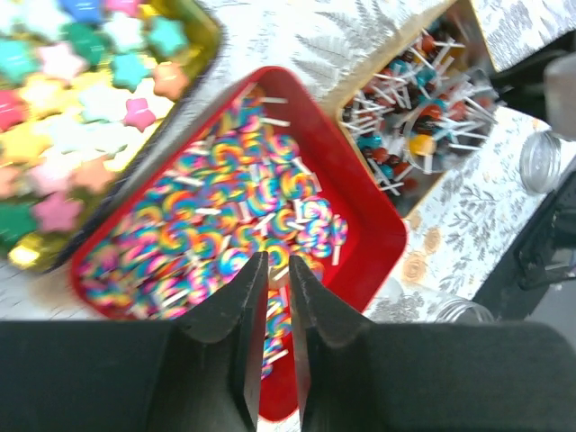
**Question:** I need the depth offset of the point at <575, 226> relative to the point at <342, 78>, please. (in cm)
**Answer:** approximately 17.6 centimetres

**Question:** Work out how far the red tin at <373, 220> is from the camera's viewpoint. (in cm)
**Answer:** approximately 30.9 centimetres

**Question:** Work out how far the point at <467, 305> is from the camera's viewpoint. (in cm)
**Answer:** approximately 27.9 centimetres

**Question:** Which one is closer to the lens, the point at <391, 259> or the point at <242, 349>, in this image?
**Answer:** the point at <242, 349>

**Question:** How long would a straight line from the red tin at <373, 220> to the point at <467, 305> be? (in cm)
**Answer:** approximately 10.0 centimetres

**Question:** does the point at <169, 129> sit closer to the lens than the point at <20, 260> does
**Answer:** no

**Question:** Let me check the distance from the point at <242, 349> to the point at <575, 226>. (in cm)
**Answer:** approximately 59.5 centimetres

